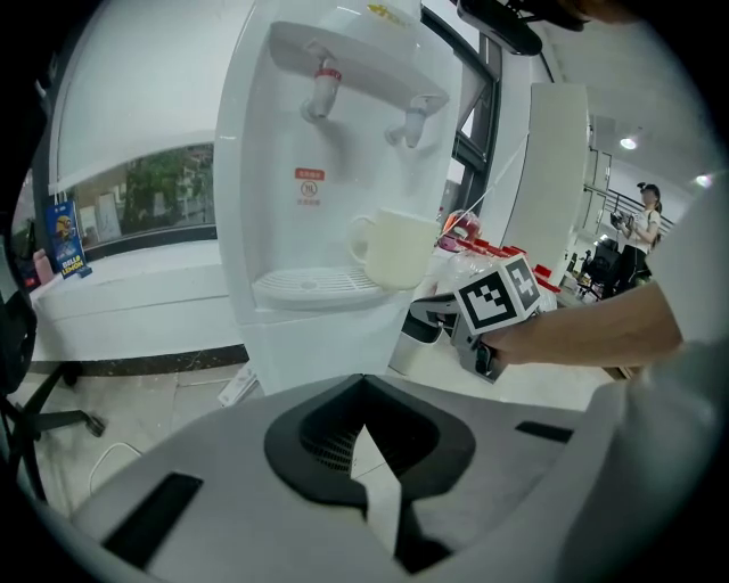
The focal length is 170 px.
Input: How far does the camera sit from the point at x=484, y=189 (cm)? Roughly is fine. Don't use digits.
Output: One hundred three centimetres.
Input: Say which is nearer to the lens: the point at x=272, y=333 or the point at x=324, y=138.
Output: The point at x=324, y=138.
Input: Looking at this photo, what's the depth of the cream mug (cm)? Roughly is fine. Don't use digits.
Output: Nineteen centimetres.
